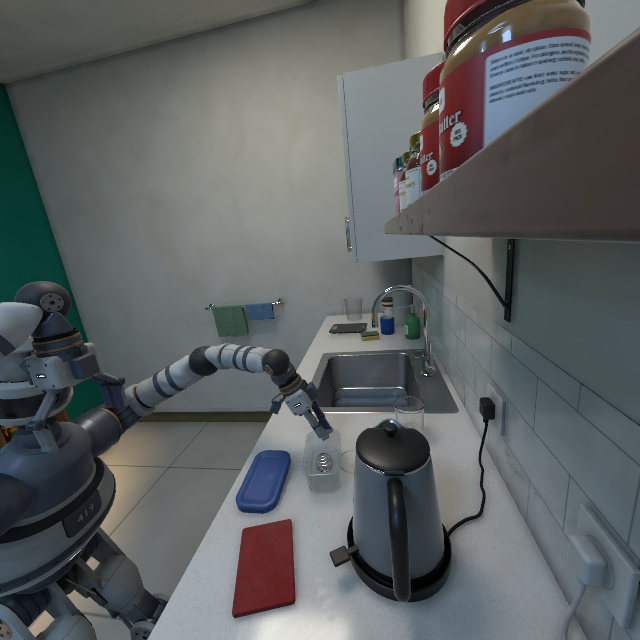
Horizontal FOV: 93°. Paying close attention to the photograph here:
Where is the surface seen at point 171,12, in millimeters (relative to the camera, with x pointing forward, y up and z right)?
(1724, 1754, -847)

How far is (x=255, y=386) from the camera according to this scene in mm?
2540

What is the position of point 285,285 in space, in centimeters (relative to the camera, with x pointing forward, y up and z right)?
(225.6, 25.8, -25.8)

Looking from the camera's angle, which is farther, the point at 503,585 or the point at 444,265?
the point at 444,265

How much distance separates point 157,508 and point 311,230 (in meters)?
2.02

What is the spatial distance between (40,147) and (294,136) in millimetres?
1971

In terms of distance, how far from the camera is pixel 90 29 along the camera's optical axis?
70.07 inches

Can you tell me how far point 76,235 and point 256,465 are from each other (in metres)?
2.67

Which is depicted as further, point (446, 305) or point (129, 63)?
point (129, 63)

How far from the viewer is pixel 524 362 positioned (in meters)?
0.53

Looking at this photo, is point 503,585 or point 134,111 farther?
point 134,111

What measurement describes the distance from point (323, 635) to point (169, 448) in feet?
7.77

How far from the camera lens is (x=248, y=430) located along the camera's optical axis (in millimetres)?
2517

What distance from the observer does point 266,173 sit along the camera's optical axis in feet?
6.77

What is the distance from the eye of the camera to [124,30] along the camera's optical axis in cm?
181.7

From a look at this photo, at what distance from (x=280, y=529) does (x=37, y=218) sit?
9.875ft

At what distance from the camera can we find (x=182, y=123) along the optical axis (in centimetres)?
206.5

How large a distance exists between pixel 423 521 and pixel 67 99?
3.19 meters

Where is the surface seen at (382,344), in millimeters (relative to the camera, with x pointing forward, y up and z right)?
(1550, -126, 321)

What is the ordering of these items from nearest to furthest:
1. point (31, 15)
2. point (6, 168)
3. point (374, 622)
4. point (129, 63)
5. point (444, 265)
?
point (374, 622), point (444, 265), point (31, 15), point (129, 63), point (6, 168)

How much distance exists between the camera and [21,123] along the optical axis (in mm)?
2254

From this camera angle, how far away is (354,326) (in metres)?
1.85

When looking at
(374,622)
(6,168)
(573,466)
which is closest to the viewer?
(573,466)
